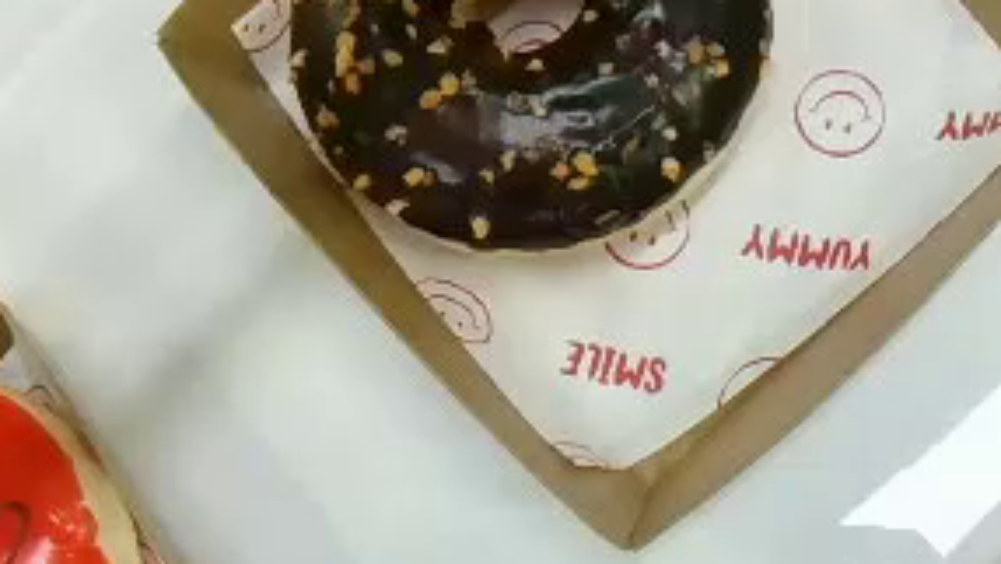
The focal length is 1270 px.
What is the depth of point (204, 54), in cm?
24.6
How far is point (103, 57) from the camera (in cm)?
28.3
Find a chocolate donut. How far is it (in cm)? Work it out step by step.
Pixel: (544, 148)
Edges: (295, 21), (768, 21)
Span in pixels = 768 - 295 = 473 px
Real span ~ 8.8 cm
Depth = focal length * real span / span in pixels = 1270 * 8.8 / 473 = 23.6 cm
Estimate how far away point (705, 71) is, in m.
0.221
